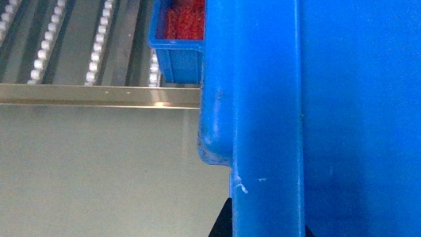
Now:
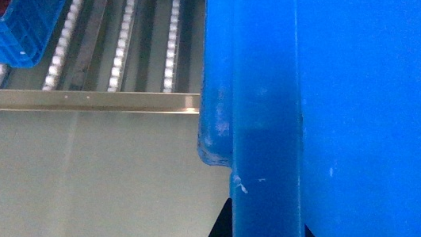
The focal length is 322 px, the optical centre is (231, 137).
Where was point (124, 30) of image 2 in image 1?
[92, 49]
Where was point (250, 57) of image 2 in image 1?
moved
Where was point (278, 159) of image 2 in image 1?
moved
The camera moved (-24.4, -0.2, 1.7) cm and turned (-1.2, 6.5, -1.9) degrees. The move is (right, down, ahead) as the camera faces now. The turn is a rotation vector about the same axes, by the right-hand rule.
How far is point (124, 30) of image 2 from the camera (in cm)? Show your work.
Same point in image 1: (92, 49)
Lens distortion: small
With the camera's turn undone = (92, 49) rotated by (1.2, -6.5, 1.9) degrees = (49, 31)
Parallax in x = 49 - 124 = -75 px
Pixels from centre = 49 - 231 = -182 px
Depth = (focal length * move right - pixels from centre * move ahead) / parallax = (322 * (-24.4) - (-182) * 1.7) / (-75) = (-7856.8 - (-309.4)) / (-75) = -7547.4 / (-75) = 100.6 cm
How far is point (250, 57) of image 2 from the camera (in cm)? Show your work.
Same point in image 1: it moved, so can't triangulate
Depth by eye ~ 7.2 cm
